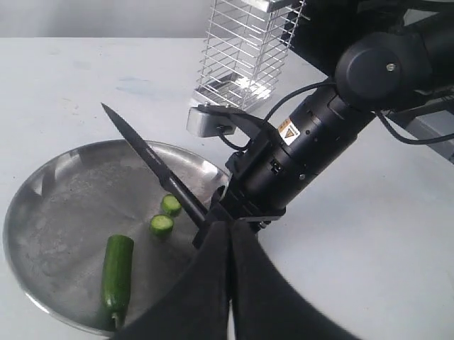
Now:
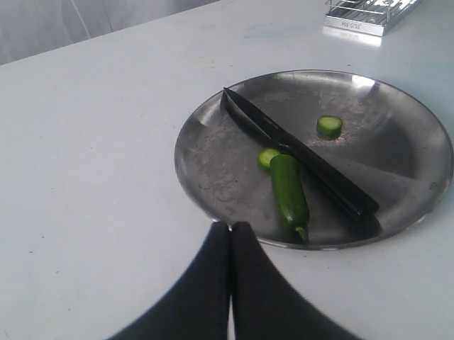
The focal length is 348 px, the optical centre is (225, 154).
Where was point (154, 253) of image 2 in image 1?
out of view
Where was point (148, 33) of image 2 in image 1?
[12, 51]
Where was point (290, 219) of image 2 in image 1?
[110, 304]
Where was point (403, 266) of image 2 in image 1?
out of view
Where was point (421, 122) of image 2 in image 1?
hidden
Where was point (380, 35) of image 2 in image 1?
hidden
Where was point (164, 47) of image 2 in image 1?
[27, 74]
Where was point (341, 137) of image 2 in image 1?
[179, 217]
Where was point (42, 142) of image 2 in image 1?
out of view
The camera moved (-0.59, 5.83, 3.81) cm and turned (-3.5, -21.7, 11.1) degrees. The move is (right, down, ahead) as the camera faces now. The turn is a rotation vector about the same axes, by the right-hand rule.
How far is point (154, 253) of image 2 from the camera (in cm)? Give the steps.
Match in image 1: out of view, so can't triangulate
Depth by eye ≈ 27.0 cm
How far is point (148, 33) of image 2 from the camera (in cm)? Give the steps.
Match in image 1: (12, 51)
Lens distortion: small
Corrected for the turn = (12, 51) rotated by (3.5, 21.7, -11.1) degrees = (148, 70)
Parallax in y = 70 - 33 = 37 px
Pixels from centre = 70 - 154 = -84 px
Depth = (focal length * move down - pixels from centre * move ahead) / parallax = (348 * 5.83 - (-84) * 3.81) / 37 = (2028.84 - (-320.04)) / 37 = 2348.88 / 37 = 63.5 cm
